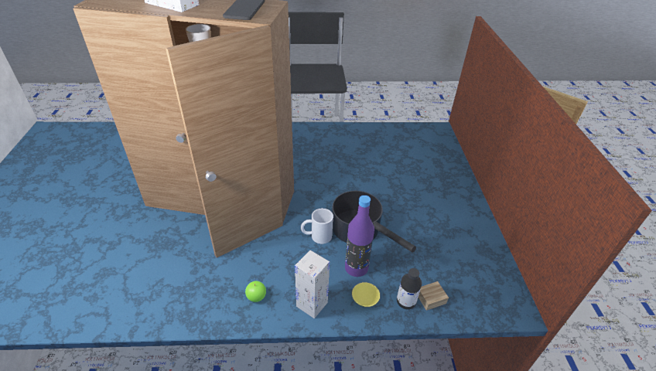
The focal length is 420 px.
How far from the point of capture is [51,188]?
1.565m

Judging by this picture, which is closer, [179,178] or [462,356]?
[179,178]

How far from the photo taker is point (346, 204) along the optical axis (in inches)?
58.90

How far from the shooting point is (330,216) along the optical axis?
4.554ft

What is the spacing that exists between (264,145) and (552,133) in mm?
811

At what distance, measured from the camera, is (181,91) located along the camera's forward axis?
0.951 metres

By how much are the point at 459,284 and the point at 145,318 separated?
3.074 feet

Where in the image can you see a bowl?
[366,294]

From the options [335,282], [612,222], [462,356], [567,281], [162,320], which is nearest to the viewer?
[612,222]

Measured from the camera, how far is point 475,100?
168.6 cm

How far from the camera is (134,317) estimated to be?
118.1 centimetres

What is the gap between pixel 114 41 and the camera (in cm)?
108.8

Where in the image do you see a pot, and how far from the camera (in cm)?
[350,210], 152.0 cm

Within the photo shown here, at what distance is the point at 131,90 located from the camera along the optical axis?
1.183 metres

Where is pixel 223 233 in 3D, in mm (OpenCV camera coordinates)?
(-327, 151, 1298)

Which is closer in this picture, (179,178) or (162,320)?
(162,320)

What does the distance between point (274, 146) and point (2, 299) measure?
90.6cm

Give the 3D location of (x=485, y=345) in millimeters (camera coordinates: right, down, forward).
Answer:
(608, 620, 1607)

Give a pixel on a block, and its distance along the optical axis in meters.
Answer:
[432,296], 1.224 meters

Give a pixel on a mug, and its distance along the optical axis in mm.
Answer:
(318, 229), 1359 mm

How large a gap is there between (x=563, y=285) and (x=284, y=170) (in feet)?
2.878
